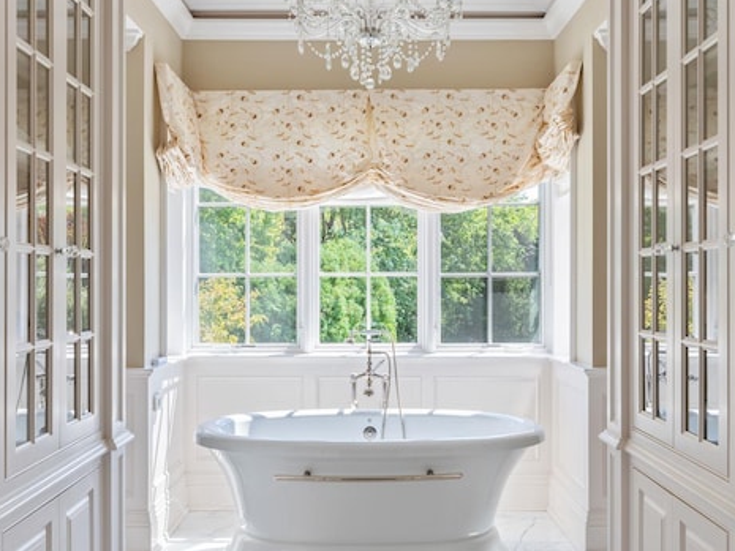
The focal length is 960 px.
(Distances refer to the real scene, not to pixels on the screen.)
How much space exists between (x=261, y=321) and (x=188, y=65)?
1501 mm

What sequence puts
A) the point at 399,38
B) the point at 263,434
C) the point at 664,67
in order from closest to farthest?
the point at 664,67 → the point at 399,38 → the point at 263,434

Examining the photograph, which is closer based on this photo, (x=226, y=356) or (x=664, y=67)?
(x=664, y=67)

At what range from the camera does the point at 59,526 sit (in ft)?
8.32

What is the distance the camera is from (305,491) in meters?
4.08

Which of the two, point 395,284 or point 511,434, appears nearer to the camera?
point 511,434

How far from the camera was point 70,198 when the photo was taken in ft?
8.55

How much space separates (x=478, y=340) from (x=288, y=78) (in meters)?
1.85

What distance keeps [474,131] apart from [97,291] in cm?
295

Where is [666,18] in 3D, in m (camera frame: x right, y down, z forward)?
(0.80, -0.69, 2.56)

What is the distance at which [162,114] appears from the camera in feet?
16.0

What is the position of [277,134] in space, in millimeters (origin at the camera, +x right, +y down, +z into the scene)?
(-498, -778, 5307)

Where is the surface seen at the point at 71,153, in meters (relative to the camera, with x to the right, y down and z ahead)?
(-0.81, -0.33, 2.62)

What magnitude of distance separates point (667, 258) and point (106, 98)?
1687mm

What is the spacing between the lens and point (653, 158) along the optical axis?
2.66 meters

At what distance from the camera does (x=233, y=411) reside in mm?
5376

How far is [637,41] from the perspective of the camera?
279cm

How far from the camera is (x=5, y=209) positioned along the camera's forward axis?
2147 millimetres

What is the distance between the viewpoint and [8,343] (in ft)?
7.08

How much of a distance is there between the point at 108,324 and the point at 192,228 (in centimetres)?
263

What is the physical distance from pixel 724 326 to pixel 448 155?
3.26 metres

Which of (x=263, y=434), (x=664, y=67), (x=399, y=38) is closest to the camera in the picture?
(x=664, y=67)

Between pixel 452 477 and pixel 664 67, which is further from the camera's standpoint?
pixel 452 477
